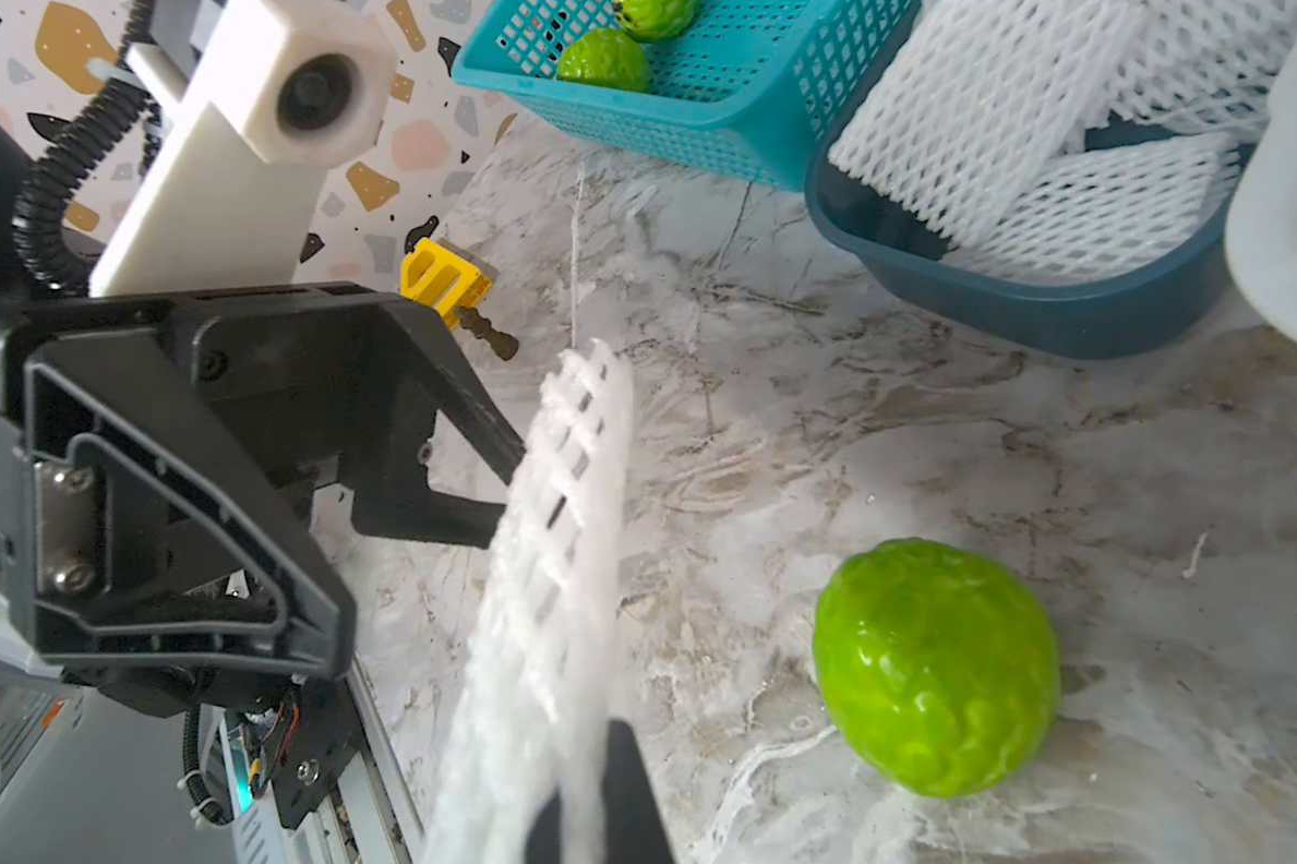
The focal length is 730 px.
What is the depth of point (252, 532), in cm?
13.4
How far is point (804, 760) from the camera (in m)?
0.288
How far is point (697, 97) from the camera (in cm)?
54.2
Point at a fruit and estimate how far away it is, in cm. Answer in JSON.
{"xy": [936, 642], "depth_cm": 21.9}
